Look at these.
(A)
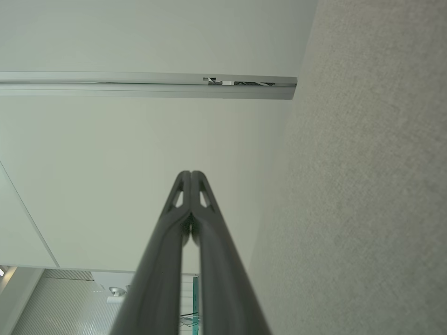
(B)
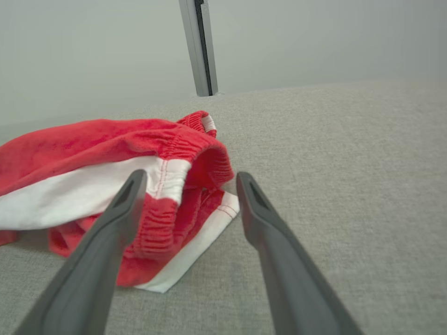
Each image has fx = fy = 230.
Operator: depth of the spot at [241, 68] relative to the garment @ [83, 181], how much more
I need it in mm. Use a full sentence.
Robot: Seen from the camera, the spot at [241, 68] lies further off than the garment @ [83, 181] by about 487 mm.
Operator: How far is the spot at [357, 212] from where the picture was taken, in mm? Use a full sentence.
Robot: The distance from the camera to the spot at [357, 212] is 172 mm.
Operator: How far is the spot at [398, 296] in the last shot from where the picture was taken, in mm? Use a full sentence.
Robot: The spot at [398, 296] in the last shot sits 132 mm from the camera.
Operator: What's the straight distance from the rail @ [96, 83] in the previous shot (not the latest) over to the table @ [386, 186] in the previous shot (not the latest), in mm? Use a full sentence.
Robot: The vector from the rail @ [96, 83] in the previous shot (not the latest) to the table @ [386, 186] in the previous shot (not the latest) has a length of 706 mm.
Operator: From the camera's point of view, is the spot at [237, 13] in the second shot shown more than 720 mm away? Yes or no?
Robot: no
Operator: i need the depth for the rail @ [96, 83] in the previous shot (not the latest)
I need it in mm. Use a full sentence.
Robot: The z-distance from the camera to the rail @ [96, 83] in the previous shot (not the latest) is 621 mm.
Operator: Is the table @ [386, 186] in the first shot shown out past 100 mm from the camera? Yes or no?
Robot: yes
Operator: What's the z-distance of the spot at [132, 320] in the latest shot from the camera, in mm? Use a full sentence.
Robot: From where the picture was taken, the spot at [132, 320] in the latest shot is about 128 mm away.
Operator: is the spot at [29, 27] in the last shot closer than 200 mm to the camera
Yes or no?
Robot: no
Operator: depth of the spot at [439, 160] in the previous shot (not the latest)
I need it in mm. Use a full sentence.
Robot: The camera is separated from the spot at [439, 160] in the previous shot (not the latest) by 148 mm.
